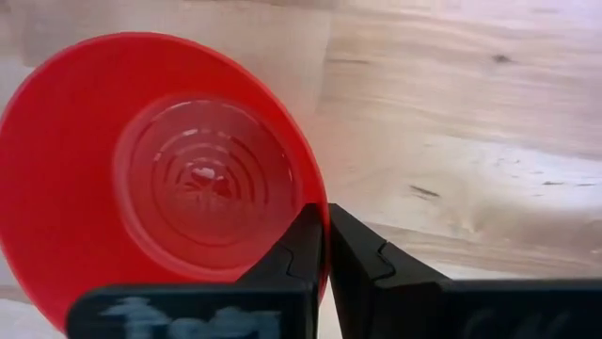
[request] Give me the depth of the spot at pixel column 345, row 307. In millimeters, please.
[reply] 81 mm
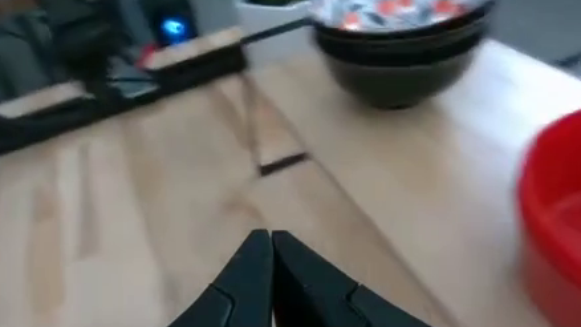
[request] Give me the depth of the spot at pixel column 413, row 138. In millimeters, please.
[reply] 302 mm
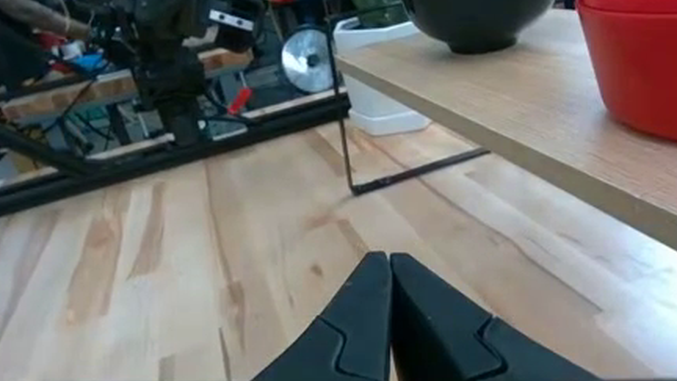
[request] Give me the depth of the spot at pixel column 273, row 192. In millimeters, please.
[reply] 585 mm
